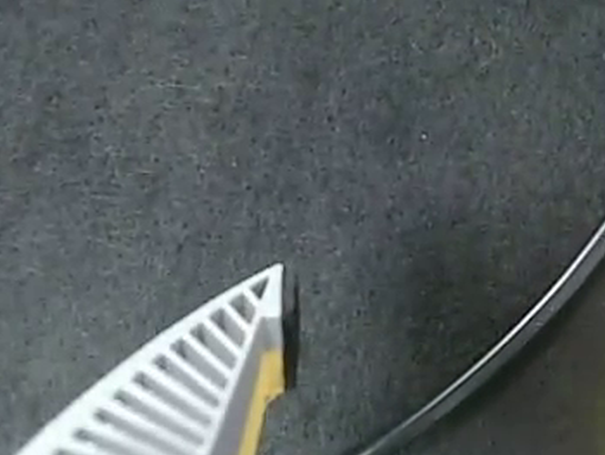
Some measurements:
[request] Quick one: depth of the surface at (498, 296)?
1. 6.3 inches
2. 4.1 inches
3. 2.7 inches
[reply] 1. 6.3 inches
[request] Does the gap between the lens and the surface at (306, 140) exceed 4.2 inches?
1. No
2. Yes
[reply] 2. Yes
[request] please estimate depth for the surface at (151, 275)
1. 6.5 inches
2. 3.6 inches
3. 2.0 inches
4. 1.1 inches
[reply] 1. 6.5 inches
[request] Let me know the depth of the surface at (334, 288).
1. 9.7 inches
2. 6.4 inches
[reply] 2. 6.4 inches
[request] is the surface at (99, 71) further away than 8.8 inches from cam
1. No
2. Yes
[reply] 1. No
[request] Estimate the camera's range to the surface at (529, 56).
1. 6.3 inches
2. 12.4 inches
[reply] 1. 6.3 inches
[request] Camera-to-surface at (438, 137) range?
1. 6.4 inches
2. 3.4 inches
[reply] 1. 6.4 inches
